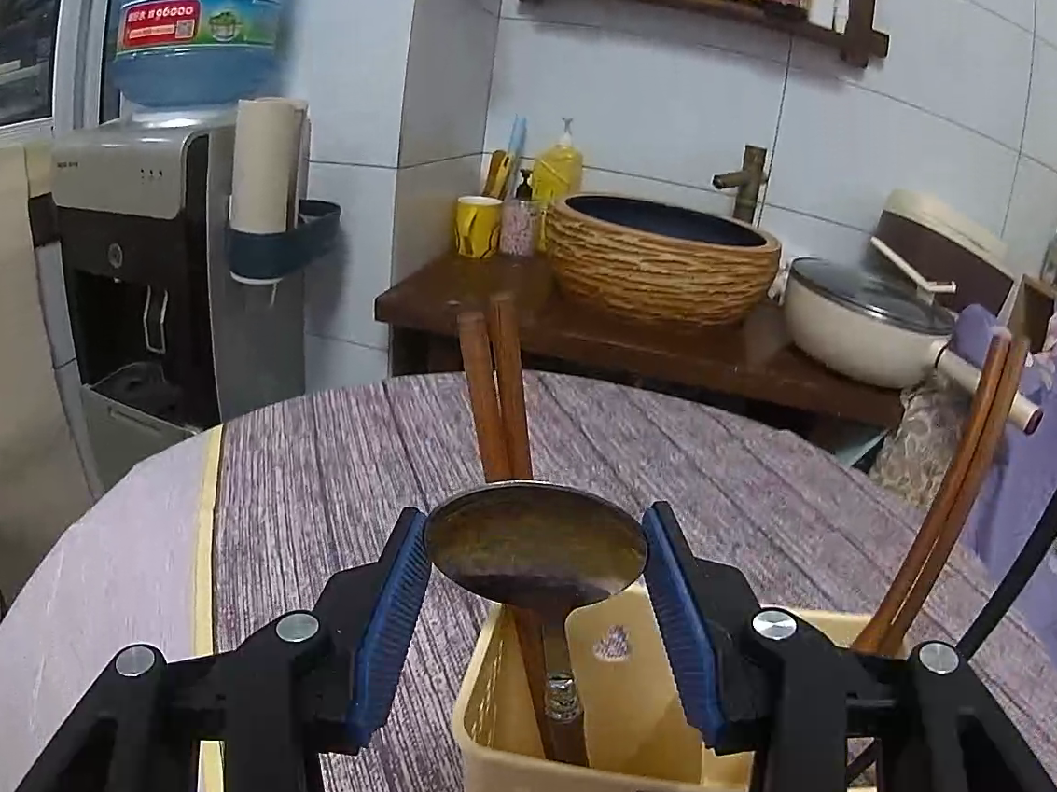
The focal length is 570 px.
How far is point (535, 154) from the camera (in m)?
1.116
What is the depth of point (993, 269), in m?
0.774
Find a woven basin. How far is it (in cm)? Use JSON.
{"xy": [650, 259], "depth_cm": 73.5}
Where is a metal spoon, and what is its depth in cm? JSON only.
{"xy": [551, 550], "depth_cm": 11.0}
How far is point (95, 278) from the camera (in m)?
0.666
